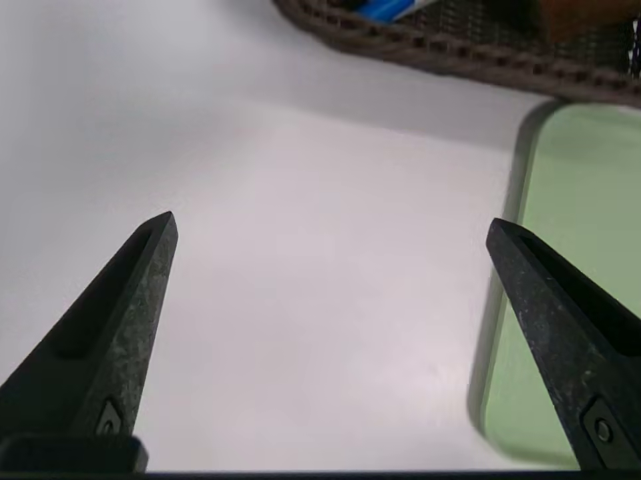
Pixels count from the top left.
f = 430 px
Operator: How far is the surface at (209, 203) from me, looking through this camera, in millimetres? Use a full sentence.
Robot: From where the picture was taken, the surface at (209, 203) is about 309 mm away.
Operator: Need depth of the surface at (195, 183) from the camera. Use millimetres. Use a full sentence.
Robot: Measured from the camera, the surface at (195, 183) is 308 mm away.
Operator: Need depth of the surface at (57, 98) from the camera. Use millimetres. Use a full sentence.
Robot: The surface at (57, 98) appears at a camera distance of 299 mm.
